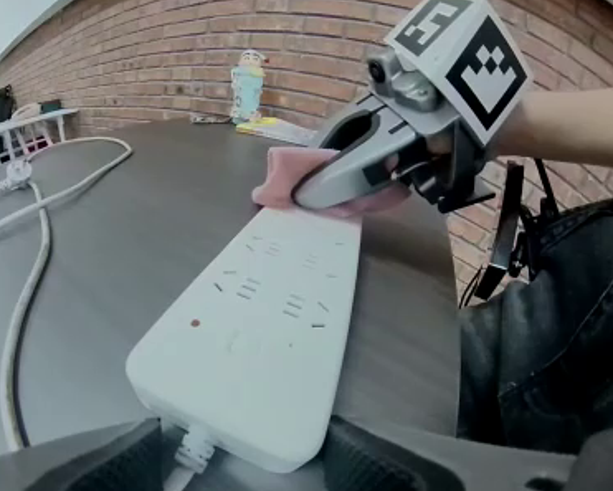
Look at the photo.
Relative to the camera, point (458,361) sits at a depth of 16.1 cm.
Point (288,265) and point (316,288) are 2.3 cm apart.
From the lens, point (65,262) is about 13.8 cm away.
